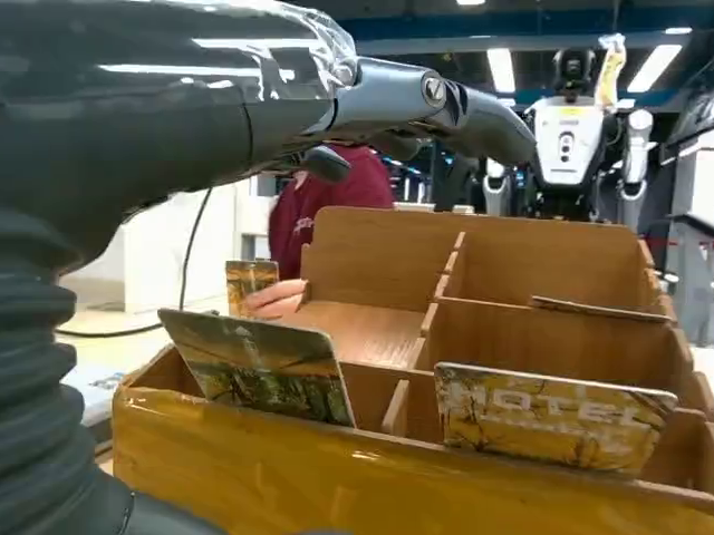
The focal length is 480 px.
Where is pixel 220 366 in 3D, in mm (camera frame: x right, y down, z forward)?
(-42, 31, 155)

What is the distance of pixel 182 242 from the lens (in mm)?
641

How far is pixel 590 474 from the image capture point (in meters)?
0.123

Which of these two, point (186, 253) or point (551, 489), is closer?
point (551, 489)

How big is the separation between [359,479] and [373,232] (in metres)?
0.181

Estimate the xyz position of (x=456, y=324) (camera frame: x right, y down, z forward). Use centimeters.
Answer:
(4.6, 2.6, 21.4)

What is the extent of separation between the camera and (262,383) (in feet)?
0.508

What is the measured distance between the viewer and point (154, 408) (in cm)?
17.3

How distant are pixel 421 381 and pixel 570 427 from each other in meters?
0.062

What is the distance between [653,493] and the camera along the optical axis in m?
0.115

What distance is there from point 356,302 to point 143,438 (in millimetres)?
164

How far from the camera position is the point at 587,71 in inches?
72.96

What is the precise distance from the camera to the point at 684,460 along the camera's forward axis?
0.139m

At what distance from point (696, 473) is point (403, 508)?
3.57 inches

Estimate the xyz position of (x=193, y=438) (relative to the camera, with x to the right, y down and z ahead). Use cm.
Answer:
(-5.5, 5.8, 16.7)

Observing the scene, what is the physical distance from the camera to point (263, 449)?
157 mm

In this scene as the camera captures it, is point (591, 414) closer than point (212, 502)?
Yes

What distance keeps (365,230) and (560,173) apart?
1.763 metres

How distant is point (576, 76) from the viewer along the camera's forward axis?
1.868m

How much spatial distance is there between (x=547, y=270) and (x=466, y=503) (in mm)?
167

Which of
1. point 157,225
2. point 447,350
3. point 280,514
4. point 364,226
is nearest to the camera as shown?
point 280,514

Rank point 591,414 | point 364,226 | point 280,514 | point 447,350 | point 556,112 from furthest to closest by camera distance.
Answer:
point 556,112
point 364,226
point 447,350
point 280,514
point 591,414

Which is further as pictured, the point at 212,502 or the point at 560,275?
the point at 560,275
